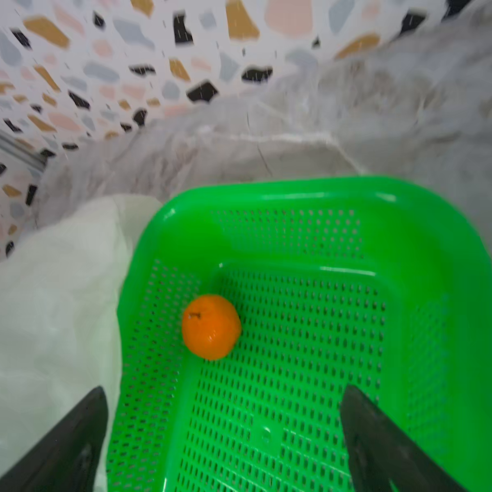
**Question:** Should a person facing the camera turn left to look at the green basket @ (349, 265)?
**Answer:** yes

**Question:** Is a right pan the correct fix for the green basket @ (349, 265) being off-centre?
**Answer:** yes

